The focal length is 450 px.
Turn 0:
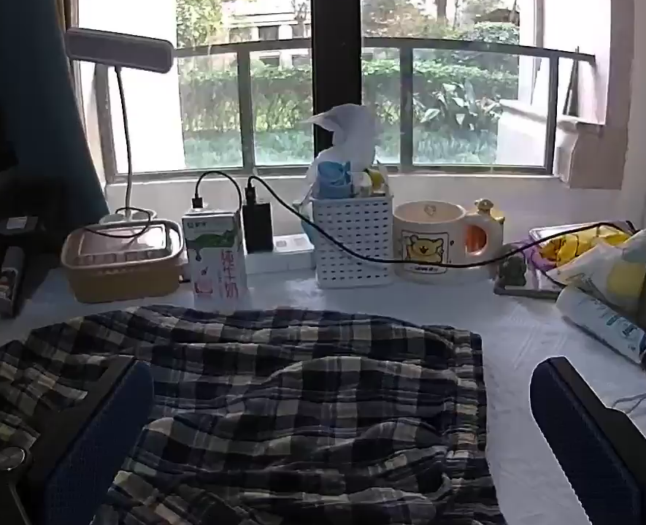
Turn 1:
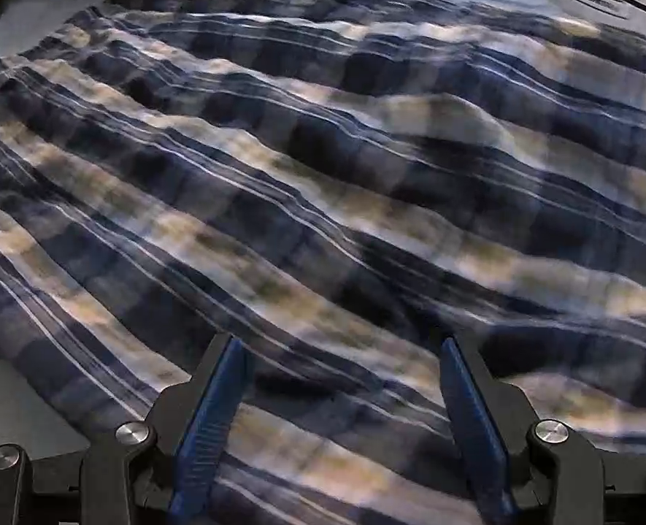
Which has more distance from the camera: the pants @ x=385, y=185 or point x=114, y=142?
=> point x=114, y=142
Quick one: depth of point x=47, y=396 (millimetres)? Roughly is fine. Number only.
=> 112
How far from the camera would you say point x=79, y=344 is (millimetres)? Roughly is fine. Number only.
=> 118
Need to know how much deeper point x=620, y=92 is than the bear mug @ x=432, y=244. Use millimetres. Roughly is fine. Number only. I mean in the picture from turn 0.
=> 1192
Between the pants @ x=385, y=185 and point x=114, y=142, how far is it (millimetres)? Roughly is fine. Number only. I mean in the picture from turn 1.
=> 112
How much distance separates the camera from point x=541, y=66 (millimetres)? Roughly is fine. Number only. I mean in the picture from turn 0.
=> 1917
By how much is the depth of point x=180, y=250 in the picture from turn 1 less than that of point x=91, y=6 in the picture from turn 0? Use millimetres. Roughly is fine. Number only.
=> 1575
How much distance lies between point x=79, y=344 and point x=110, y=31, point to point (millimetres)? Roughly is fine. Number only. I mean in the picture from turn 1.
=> 196
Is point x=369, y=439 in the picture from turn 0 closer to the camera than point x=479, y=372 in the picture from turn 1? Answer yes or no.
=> no
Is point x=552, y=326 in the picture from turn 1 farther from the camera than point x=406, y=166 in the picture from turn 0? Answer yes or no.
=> no
